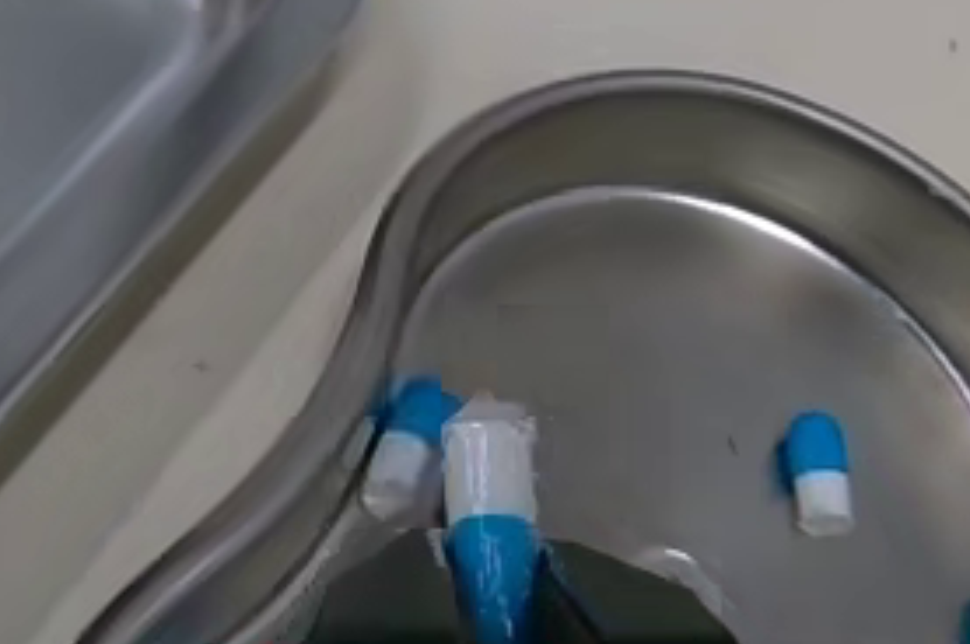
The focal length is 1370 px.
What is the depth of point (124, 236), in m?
0.17
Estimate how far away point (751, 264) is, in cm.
20.9
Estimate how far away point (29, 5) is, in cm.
22.0
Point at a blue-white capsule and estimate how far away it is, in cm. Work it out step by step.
Position in the image: (817, 463)
Edge pixels: (809, 413), (823, 535)
Apparent size = √((823 − 809)² + (535 − 413)²) = 123 px
True size ≈ 1.8 cm
Depth = focal length × true size ÷ apparent size = 1370 × 1.8 ÷ 123 = 20.0 cm
